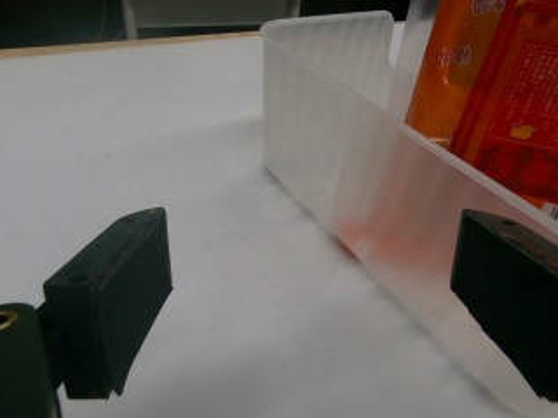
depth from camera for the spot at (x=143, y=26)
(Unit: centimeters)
153
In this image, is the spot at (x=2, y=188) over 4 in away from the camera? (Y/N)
Y.
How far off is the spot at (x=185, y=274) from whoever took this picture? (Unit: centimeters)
19
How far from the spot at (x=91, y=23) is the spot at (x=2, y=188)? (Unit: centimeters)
146
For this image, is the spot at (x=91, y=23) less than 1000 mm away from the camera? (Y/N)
N.
